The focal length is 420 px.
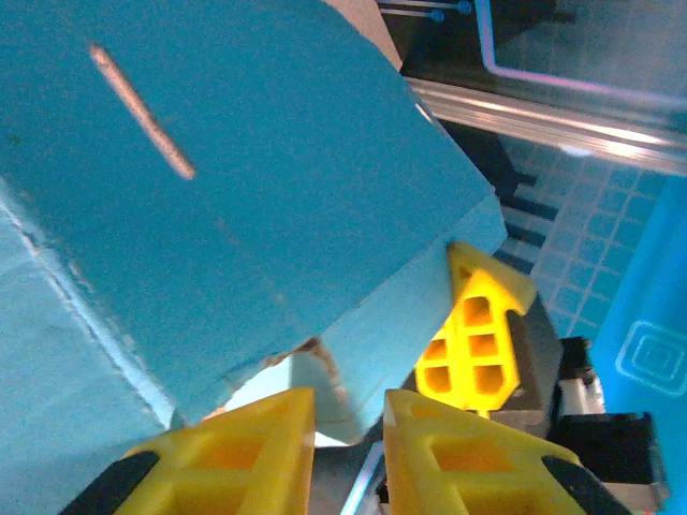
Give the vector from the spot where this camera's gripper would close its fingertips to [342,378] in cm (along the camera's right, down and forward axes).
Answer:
(-0.1, -0.6, 0.5)

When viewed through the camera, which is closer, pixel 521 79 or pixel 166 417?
pixel 166 417

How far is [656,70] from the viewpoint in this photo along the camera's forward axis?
45.8 centimetres

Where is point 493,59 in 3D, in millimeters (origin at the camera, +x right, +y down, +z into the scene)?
(205, -270, 568)

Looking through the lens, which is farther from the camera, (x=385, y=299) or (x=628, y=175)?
(x=628, y=175)

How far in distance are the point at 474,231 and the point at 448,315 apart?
0.057 meters

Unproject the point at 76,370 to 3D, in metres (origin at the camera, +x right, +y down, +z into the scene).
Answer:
(-0.044, 0.019, 0.068)

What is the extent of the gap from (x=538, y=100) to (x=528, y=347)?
57.6cm

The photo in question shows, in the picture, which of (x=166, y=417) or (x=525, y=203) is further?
(x=525, y=203)

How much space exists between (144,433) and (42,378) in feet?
0.061

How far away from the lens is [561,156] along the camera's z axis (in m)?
0.614

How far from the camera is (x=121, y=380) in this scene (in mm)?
69

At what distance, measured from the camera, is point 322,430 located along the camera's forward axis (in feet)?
0.324

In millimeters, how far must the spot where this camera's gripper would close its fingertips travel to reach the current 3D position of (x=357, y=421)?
7

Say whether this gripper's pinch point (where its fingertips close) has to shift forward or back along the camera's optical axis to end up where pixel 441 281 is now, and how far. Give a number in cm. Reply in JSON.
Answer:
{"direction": "forward", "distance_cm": 6.1}

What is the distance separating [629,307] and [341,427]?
1.897 ft

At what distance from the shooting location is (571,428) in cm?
15.5

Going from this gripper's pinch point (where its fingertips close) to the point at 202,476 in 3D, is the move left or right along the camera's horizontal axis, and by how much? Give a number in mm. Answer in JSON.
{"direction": "left", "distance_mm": 21}

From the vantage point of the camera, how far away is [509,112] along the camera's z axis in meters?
0.635

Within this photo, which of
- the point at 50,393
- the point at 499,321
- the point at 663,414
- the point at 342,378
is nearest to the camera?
the point at 50,393

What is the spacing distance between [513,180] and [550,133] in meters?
0.083

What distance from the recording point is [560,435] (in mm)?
152

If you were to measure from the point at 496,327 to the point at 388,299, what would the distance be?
0.166ft

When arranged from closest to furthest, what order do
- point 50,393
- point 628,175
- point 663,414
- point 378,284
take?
1. point 50,393
2. point 378,284
3. point 663,414
4. point 628,175

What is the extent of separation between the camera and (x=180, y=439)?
6.7 cm

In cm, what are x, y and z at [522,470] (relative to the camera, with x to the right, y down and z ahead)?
(2.5, 3.0, 5.8)

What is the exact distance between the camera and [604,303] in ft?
1.810
